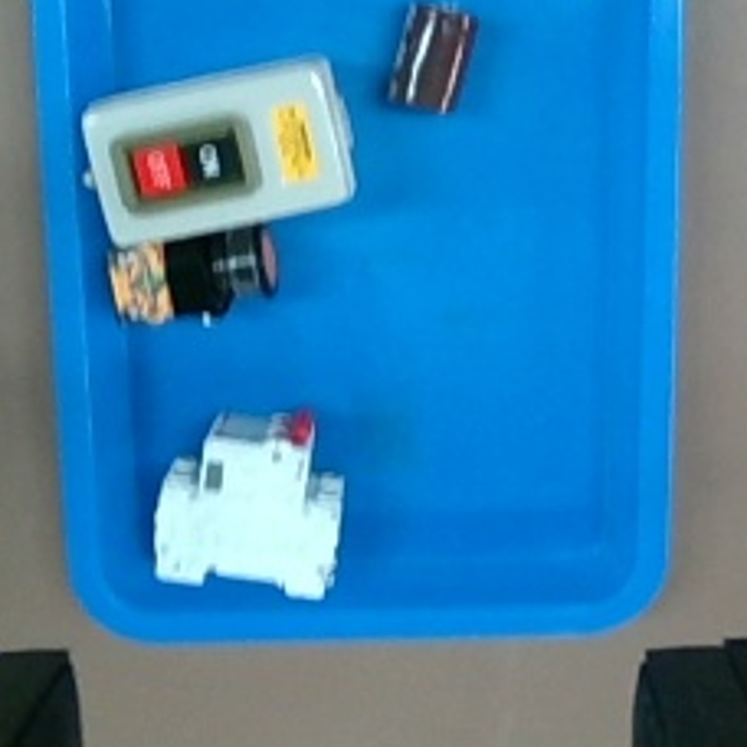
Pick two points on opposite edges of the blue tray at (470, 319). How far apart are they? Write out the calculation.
True size ≈ 26.1 cm
Opposite edges: (49, 256), (671, 251)
Apparent size = √((671 - 49)² + (256 - 251)²) = 622 px
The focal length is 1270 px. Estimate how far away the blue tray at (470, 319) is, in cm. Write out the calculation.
Distance = focal length · true size / apparent size = 1270 · 26.1 / 622 = 53.3 cm
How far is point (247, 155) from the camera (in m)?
0.499
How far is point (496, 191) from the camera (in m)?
0.558
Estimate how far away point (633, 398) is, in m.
0.557
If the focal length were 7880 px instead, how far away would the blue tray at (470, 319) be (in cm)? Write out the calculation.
Distance = focal length · true size / apparent size = 7880 · 26.1 / 622 = 330.7 cm
